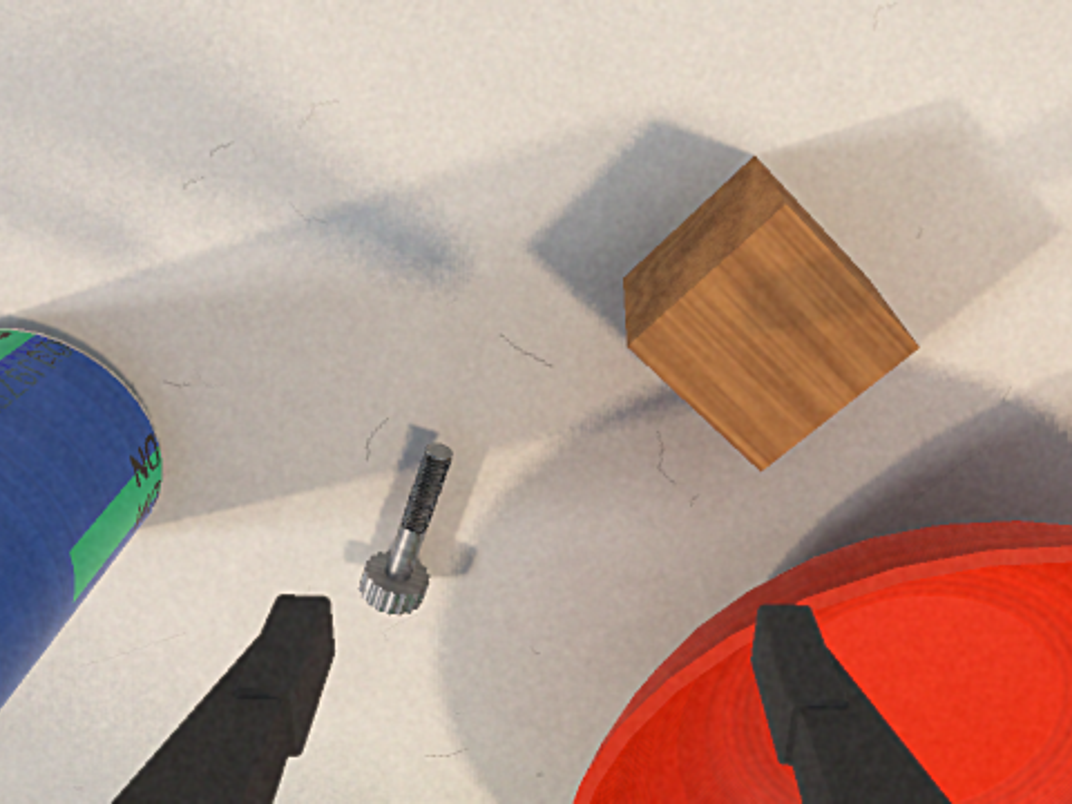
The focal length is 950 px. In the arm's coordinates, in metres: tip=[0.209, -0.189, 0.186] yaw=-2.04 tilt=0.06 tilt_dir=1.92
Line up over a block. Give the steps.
Block: pixel (760, 318)
Going straight down, the gripper lands at: (569, 330)
Gap right in the image ≈ 0.031 m
Gap up in the image ≈ 0.017 m
Image right, in the arm's axes = (cos(yaw), sin(yaw)) = (cos(-2.04), sin(-2.04)) = (-0.452, -0.892)
Image up, in the arm's axes = (-sin(yaw), cos(yaw)) = (0.892, -0.452)
Move = gap right × image right + gap up × image up = 0.031 × (-0.452, -0.892) + 0.017 × (0.892, -0.452) = (0.001, -0.035) m
Target = tip + move = (0.209, -0.189) + (0.001, -0.035) = (0.210, -0.224) m
Distance to move = √(0.001² + (-0.035)²) = 0.035 m
Lined up to begin with (within 0.02 m)? 0.035 ≥ 0.02, so no
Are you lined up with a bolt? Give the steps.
Bolt: pixel (398, 568)
Going straight down, the gripper lands at: (569, 330)
Gap right in the image ≈ -0.034 m
Gap up in the image ≈ -0.052 m
Image right, in the arm's axes = (cos(yaw), sin(yaw)) = (cos(-2.04), sin(-2.04)) = (-0.452, -0.892)
Image up, in the arm's axes = (-sin(yaw), cos(yaw)) = (0.892, -0.452)
Move = gap right × image right + gap up × image up = -0.034 × (-0.452, -0.892) + (-0.052) × (0.892, -0.452) = (-0.031, 0.054) m
Target = tip + move = (0.209, -0.189) + (-0.031, 0.054) = (0.178, -0.135) m
Distance to move = √((-0.031)² + 0.054²) = 0.062 m
Lined up (within 0.02 m)? 0.062 ≥ 0.02, so no
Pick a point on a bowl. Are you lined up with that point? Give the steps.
Bowl: pixel (990, 673)
Going straight down, the gripper lands at: (569, 330)
Gap right in the image ≈ 0.099 m
Gap up in the image ≈ -0.079 m
Image right, in the arm's axes = (cos(yaw), sin(yaw)) = (cos(-2.04), sin(-2.04)) = (-0.452, -0.892)
Image up, in the arm's axes = (-sin(yaw), cos(yaw)) = (0.892, -0.452)
Move = gap right × image right + gap up × image up = 0.099 × (-0.452, -0.892) + (-0.079) × (0.892, -0.452) = (-0.115, -0.053) m
Target = tip + move = (0.209, -0.189) + (-0.115, -0.053) = (0.094, -0.242) m
Distance to move = √((-0.115)² + (-0.053)²) = 0.127 m
Lined up (within 0.02 m)? 0.127 ≥ 0.02, so no
